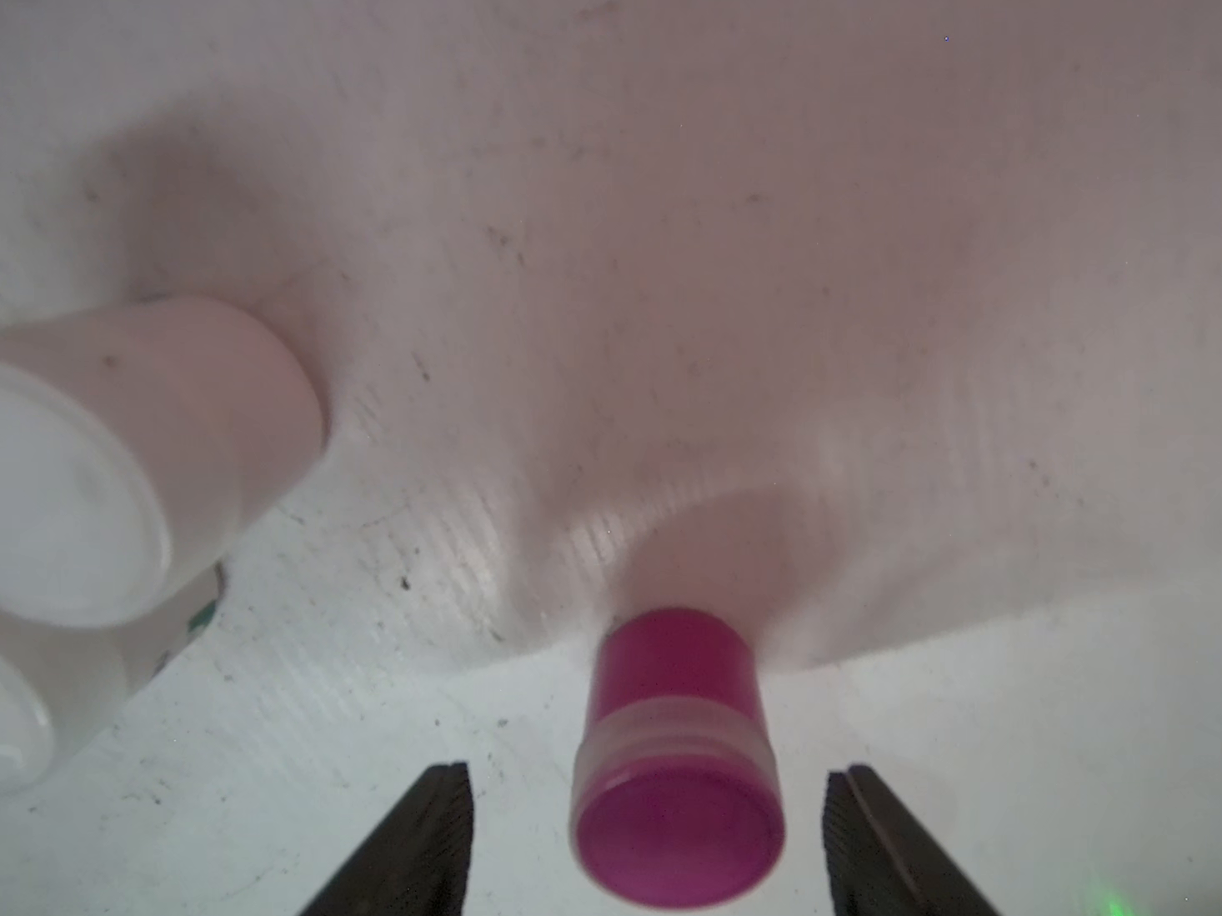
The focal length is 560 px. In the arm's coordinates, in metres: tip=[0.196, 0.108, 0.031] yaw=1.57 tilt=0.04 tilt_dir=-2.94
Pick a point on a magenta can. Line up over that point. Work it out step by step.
Magenta can: pixel (678, 830)
Spot straight below the gripper: (667, 801)
Gap right in the image ≈ 0.002 m
Gap up in the image ≈ 0.006 m, after correcting for the viewing angle (in raw pixels, the point is below the landing spot)
Image right, in the arm's axes = (cos(yaw), sin(yaw)) = (cos(1.57), sin(1.57)) = (0.001, 1.000)
Image up, in the arm's axes = (-sin(yaw), cos(yaw)) = (-1.000, 0.001)
Move = gap right × image right + gap up × image up = 0.002 × (0.001, 1.000) + 0.006 × (-1.000, 0.001) = (-0.006, 0.002) m
Target = tip + move = (0.196, 0.108) + (-0.006, 0.002) = (0.190, 0.110) m
Length of the move = √((-0.006)² + 0.002²) = 0.006 m
Lined up before the move (within 0.02 m)? 0.006 < 0.02, so yes
